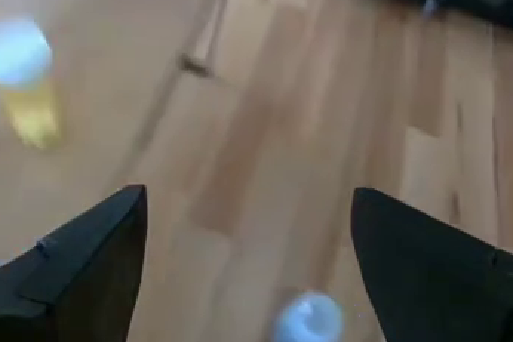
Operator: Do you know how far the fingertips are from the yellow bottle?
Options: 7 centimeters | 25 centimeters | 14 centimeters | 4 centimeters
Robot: 14 centimeters
